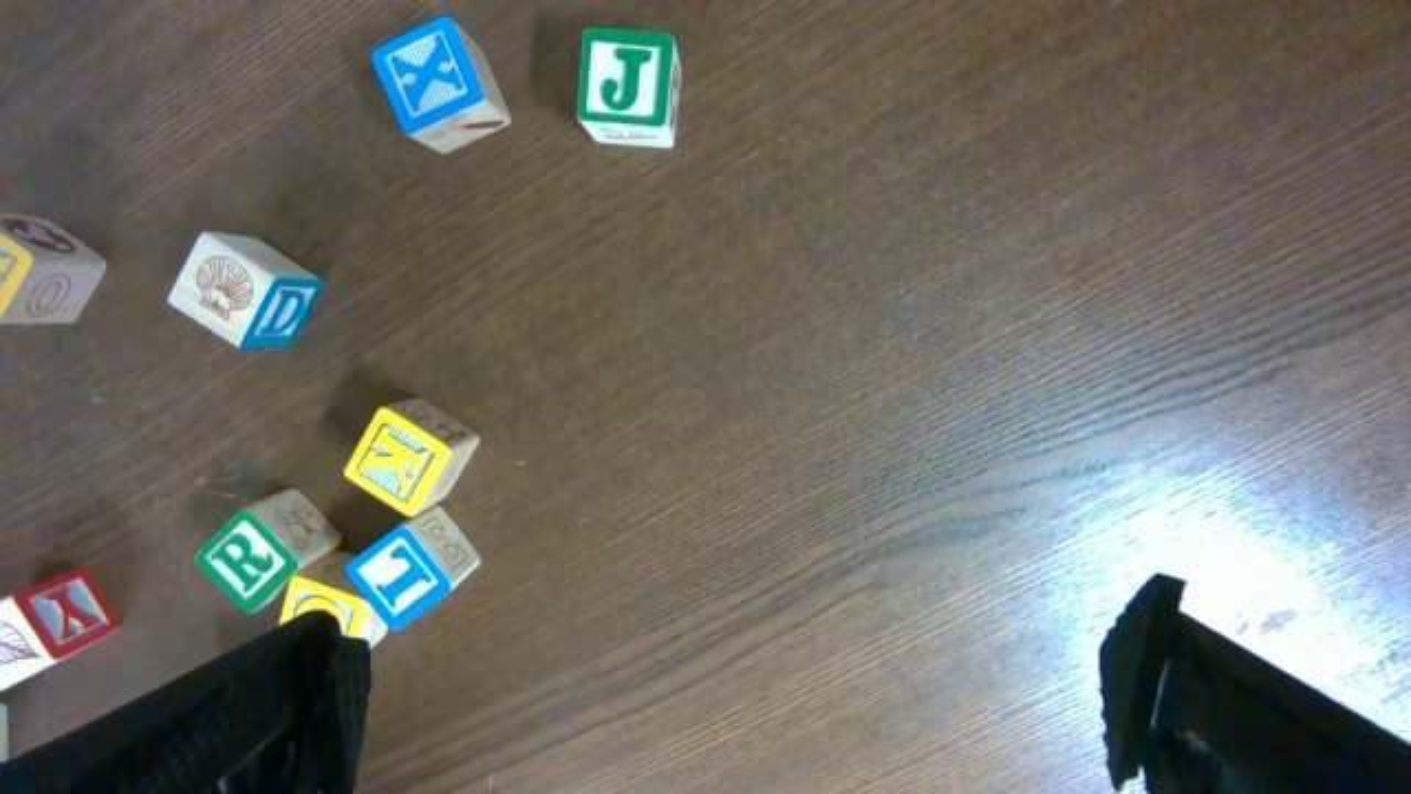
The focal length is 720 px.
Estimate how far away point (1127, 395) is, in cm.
27.0
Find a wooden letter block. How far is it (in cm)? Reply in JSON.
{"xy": [51, 265], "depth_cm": 26.1}
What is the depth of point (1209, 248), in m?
0.262
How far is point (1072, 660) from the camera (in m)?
0.283
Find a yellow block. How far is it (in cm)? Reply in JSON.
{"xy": [400, 462], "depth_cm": 25.4}
